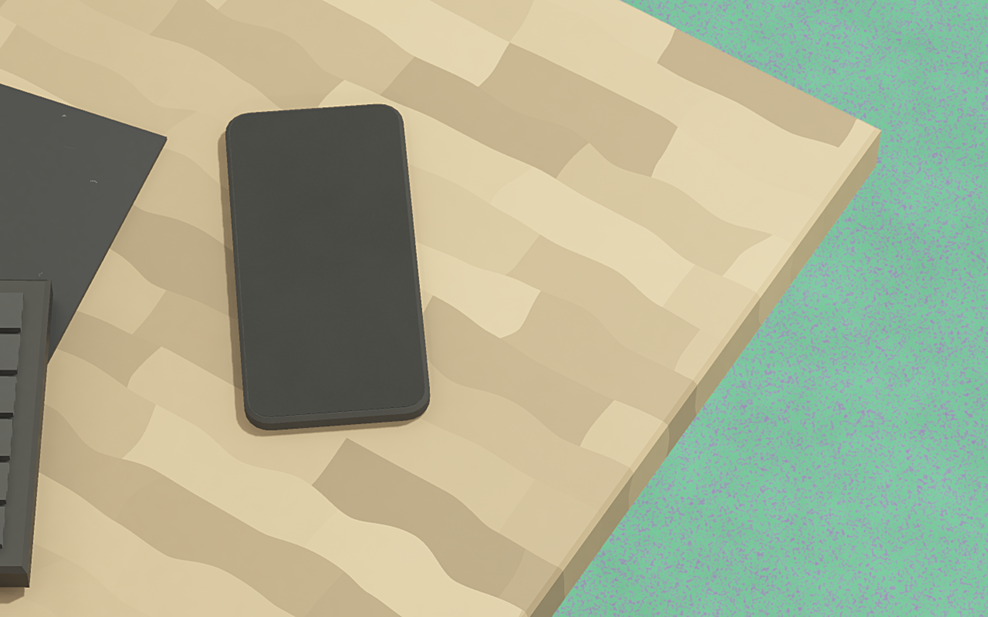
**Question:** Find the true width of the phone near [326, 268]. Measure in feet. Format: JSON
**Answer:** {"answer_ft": 0.2}

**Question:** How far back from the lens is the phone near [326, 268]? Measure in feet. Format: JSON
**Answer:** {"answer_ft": 5.4}

